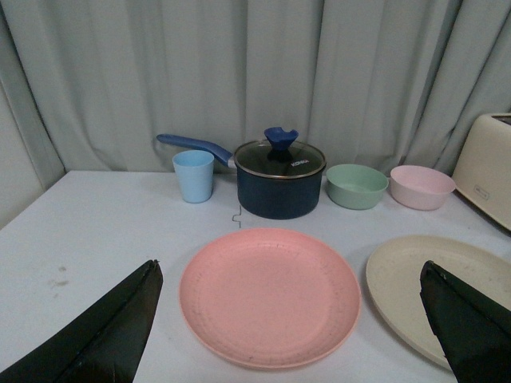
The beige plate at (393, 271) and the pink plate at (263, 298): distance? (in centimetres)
19.1 cm
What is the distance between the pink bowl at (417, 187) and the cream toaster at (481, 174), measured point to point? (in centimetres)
11.6 cm
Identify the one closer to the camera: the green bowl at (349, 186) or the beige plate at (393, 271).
the beige plate
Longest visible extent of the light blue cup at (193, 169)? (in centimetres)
10.4 cm
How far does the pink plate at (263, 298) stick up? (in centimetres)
2.6 cm
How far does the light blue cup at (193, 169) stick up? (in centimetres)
8.7 cm
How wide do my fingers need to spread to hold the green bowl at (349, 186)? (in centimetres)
11.2 cm
